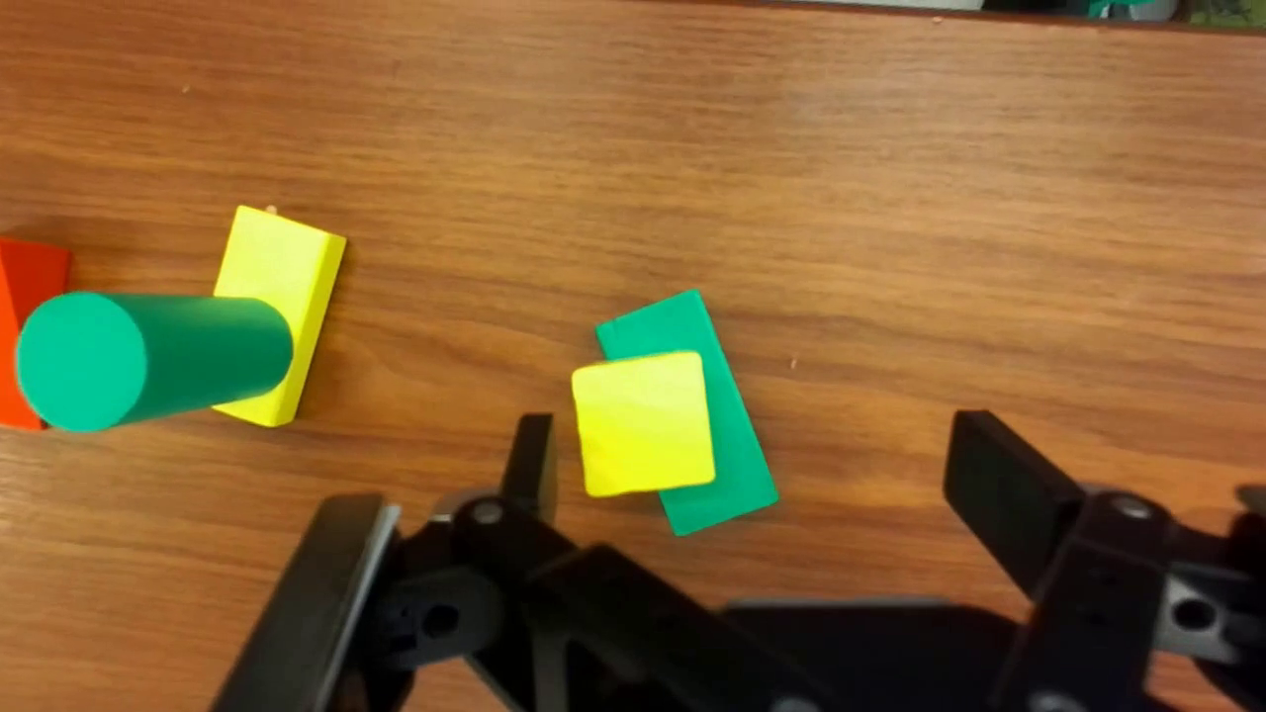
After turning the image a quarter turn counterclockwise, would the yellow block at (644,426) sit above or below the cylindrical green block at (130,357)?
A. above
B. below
A
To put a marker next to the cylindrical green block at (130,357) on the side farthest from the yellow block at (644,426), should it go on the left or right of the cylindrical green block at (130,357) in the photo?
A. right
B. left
B
